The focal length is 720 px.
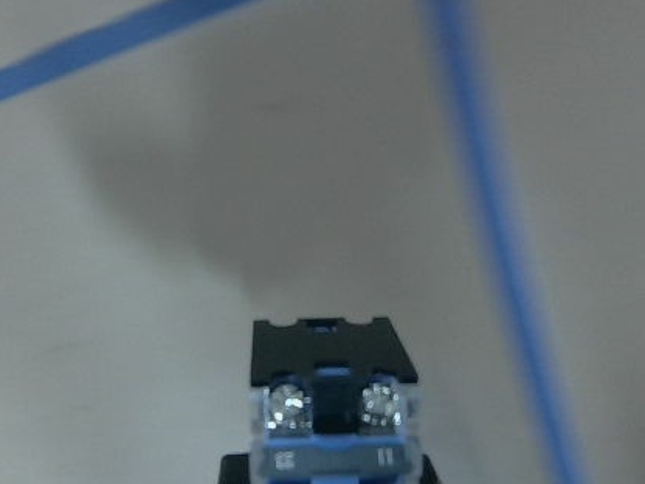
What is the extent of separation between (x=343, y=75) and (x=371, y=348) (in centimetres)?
10.7

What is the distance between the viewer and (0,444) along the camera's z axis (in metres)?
0.24

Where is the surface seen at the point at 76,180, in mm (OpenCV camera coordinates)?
(-79, -20, 225)

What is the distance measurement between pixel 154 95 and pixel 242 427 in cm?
11.9

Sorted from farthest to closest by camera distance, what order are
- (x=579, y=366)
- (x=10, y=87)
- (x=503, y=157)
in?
(x=579, y=366) > (x=503, y=157) > (x=10, y=87)

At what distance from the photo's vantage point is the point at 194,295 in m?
0.24

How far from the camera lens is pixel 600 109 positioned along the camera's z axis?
237 millimetres

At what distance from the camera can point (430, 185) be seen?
238 millimetres

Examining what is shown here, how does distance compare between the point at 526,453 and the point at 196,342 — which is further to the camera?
the point at 526,453

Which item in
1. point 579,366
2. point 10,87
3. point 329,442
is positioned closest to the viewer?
point 329,442

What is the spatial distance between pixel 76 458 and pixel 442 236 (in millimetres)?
150

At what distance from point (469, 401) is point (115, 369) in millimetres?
125

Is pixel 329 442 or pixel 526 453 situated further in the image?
pixel 526 453

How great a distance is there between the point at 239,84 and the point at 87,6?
5.1cm

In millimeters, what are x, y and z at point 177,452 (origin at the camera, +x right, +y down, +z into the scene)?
(-52, 75, 254)

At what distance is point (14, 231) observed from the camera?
22.7 cm

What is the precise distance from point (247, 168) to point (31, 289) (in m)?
0.08

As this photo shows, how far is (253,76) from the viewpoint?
0.22 metres

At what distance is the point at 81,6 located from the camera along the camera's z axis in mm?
212

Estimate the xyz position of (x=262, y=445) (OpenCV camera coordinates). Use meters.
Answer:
(-0.011, 0.038, 0.133)

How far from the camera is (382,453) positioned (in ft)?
0.43

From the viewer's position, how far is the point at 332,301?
0.24 metres

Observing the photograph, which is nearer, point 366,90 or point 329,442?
point 329,442
